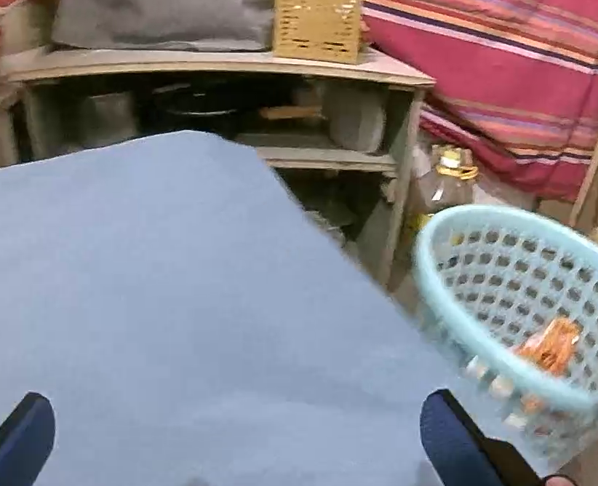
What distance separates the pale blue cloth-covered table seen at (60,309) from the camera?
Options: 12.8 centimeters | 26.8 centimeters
26.8 centimeters
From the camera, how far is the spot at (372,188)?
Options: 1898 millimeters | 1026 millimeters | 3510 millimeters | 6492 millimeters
1026 millimeters
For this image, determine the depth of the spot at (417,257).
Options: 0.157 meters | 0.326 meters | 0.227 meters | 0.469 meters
0.326 meters
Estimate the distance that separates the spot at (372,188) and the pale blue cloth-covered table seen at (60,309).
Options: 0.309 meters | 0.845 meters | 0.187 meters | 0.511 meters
0.845 meters
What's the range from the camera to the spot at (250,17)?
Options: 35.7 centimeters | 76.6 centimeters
76.6 centimeters
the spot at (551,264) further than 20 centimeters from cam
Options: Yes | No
Yes
